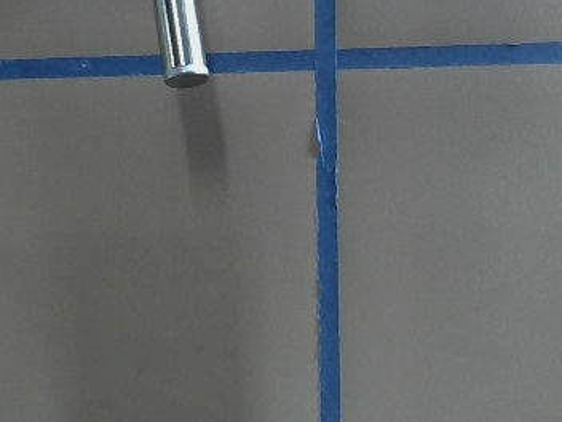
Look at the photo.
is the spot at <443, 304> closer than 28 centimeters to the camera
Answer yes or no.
no

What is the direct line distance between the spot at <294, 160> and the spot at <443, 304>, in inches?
3.9 inches

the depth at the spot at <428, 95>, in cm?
35.1 centimeters

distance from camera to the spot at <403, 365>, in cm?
35.2 centimeters

